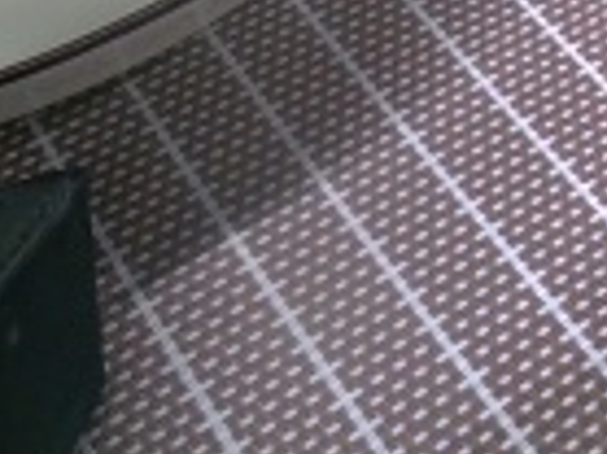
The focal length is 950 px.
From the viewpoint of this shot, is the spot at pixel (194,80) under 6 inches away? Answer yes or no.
Yes
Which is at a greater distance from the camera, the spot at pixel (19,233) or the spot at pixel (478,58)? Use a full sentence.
Of the two, the spot at pixel (19,233) and the spot at pixel (478,58), the farther is the spot at pixel (478,58).
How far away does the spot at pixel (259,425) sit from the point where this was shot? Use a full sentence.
The spot at pixel (259,425) is at a depth of 4.0 inches.
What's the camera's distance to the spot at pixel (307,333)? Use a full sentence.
The picture puts the spot at pixel (307,333) at a depth of 4.2 inches.
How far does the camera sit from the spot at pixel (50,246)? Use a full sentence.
The distance from the camera to the spot at pixel (50,246) is 3.2 inches.
